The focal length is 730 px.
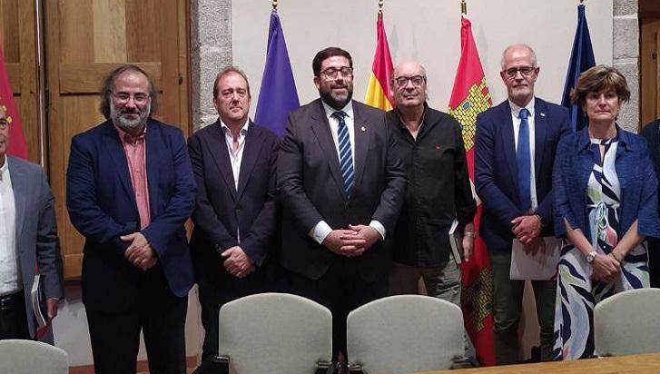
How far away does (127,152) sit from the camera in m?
2.98

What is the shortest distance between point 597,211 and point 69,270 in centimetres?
285

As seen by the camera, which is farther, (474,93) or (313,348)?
(474,93)

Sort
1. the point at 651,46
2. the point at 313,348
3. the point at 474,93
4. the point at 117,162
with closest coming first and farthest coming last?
the point at 313,348
the point at 117,162
the point at 474,93
the point at 651,46

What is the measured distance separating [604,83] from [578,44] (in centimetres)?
130

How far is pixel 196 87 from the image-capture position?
4.25 m

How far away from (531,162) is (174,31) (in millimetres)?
2165

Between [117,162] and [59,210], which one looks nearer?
[117,162]

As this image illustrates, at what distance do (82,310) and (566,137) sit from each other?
9.30 feet

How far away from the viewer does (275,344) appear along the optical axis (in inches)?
97.6

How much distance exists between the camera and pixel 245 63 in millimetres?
4192

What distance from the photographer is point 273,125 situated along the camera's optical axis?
153 inches

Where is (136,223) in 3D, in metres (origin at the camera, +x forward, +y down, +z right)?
(2.91, 0.15, -0.77)

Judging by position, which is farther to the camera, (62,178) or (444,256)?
(62,178)

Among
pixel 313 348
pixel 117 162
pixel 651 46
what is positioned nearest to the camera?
pixel 313 348

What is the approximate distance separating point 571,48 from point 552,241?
1.60 meters

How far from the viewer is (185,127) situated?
4305 mm

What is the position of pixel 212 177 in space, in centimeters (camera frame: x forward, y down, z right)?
(315, -4, -51)

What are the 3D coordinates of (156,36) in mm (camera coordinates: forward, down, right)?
(4206, -860, -993)

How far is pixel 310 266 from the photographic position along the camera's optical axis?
3074 mm

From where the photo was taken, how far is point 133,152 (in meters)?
2.99

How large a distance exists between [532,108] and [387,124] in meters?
0.73

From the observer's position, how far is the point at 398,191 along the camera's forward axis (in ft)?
10.3
